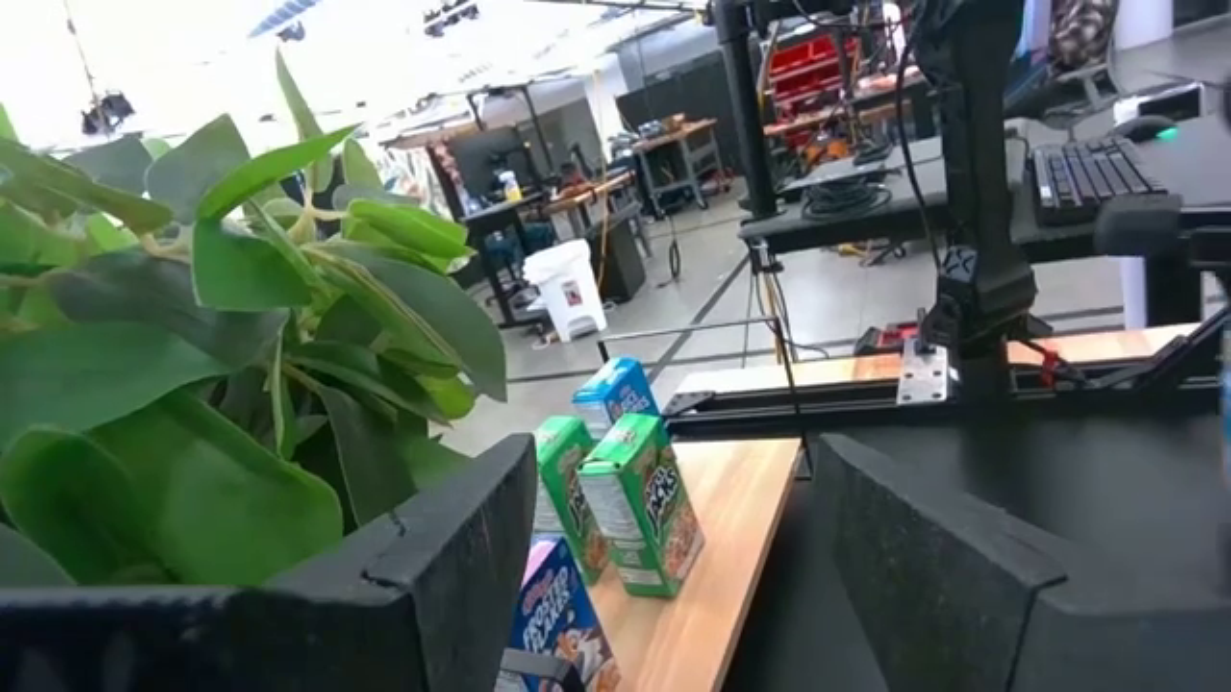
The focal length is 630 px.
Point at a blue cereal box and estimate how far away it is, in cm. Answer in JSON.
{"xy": [618, 395], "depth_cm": 59.1}
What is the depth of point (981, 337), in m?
0.619
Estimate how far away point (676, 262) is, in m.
4.993
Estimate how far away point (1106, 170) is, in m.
1.073
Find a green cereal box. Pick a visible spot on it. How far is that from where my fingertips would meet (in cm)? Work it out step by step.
Where the fingertips would meet: pixel (678, 461), depth ≈ 11.0 cm
Green cereal box: pixel (629, 471), depth ≈ 44.9 cm
Ahead = object depth - fingertip depth = 44.9 - 11.0 = 33.9 cm
Right of the fingertips ≈ -0.4 cm
Down from the fingertips ≈ 6.7 cm
Distance = sqrt(ahead^2 + right^2 + down^2) = sqrt(33.9^2 + (-0.4)^2 + 6.7^2) = 34.6 cm
